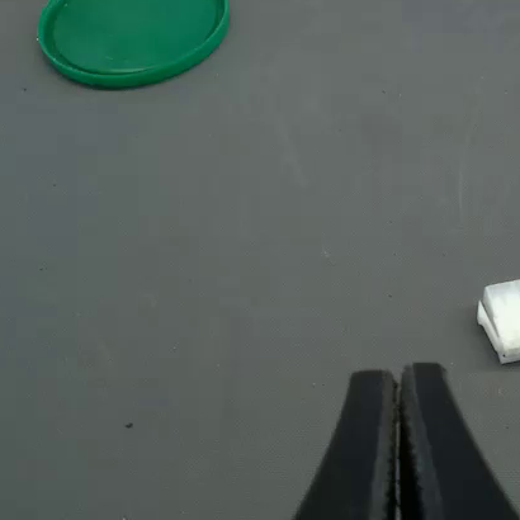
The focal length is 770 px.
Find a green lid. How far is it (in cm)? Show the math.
Pixel: (135, 22)
Edges: (38, 41), (227, 3)
Size in pixels = sqrt((227 - 38)^2 + (41 - 3)^2) = 193 px
Real size ≈ 8.7 cm
Distance from the camera = focal length * real size / size in pixels = 770 * 8.7 / 193 = 34.7 cm
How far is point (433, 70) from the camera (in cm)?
34.7
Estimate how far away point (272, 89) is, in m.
0.341
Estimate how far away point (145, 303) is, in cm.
27.6
